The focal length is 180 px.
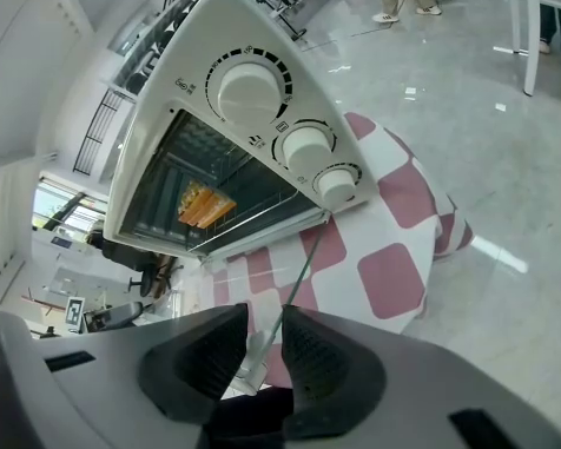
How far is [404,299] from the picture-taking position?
0.185 m

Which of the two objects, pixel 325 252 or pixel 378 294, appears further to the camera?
pixel 325 252

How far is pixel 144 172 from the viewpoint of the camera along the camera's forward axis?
143 millimetres

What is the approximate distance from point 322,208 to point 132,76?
9.066ft

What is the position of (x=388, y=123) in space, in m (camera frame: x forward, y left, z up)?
(0.261, -0.193, 0.175)

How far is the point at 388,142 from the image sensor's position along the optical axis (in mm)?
252

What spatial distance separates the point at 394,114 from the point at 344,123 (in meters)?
0.234

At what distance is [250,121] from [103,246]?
111.57 inches

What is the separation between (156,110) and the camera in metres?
0.087

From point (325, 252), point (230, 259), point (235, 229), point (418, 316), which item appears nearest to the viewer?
point (418, 316)

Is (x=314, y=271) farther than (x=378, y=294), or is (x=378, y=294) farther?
(x=314, y=271)

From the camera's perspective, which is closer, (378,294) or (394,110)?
(378,294)

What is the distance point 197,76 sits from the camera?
7.7cm

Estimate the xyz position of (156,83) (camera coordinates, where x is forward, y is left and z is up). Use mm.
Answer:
(71, 72, 83)

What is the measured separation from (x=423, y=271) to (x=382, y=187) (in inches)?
5.01

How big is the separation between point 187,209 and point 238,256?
16.1 cm

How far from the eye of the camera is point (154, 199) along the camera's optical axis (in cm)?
35.0

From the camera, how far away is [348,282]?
23.3 centimetres

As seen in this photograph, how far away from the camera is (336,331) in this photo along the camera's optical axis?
0.247ft

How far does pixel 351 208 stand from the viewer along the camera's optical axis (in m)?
0.263

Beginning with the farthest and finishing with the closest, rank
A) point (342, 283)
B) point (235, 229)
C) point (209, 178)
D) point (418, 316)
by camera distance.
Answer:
1. point (209, 178)
2. point (235, 229)
3. point (342, 283)
4. point (418, 316)

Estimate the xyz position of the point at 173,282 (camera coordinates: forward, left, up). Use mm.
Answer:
(2147, 1457, -814)

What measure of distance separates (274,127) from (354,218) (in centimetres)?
18.8
